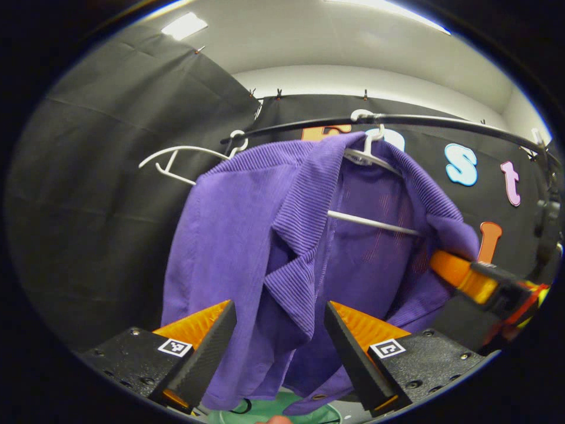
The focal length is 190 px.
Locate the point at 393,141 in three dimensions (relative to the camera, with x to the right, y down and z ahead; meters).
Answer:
(0.485, -0.353, 0.669)

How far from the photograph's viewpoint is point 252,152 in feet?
0.719

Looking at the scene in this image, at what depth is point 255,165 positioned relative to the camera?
0.214 meters

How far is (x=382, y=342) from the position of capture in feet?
0.225

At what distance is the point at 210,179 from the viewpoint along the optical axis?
0.199m

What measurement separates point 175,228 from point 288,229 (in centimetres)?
63.9

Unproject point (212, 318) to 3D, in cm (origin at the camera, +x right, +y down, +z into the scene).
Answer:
(-5.1, 8.7, 10.9)

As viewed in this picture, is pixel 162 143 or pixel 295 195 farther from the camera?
pixel 162 143

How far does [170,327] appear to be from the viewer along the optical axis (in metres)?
0.083

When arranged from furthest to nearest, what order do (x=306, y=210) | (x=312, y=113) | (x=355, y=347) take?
1. (x=312, y=113)
2. (x=306, y=210)
3. (x=355, y=347)

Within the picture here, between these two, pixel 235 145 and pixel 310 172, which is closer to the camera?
pixel 310 172

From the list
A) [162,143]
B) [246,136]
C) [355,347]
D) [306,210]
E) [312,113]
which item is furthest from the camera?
[312,113]

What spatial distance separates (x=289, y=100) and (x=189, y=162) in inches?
29.19

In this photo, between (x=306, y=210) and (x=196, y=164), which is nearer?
(x=306, y=210)

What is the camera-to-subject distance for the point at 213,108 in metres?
0.766

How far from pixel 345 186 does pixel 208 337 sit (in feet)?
0.799

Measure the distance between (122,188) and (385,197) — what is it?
0.724 meters

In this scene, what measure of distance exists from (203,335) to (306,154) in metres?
0.231

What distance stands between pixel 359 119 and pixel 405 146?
61.4 centimetres

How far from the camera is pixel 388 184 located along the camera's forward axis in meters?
0.230

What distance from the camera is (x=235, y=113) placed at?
89.2 cm

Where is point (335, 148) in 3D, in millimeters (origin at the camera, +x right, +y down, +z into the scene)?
(63, -85, 205)

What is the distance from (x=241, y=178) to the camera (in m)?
0.208
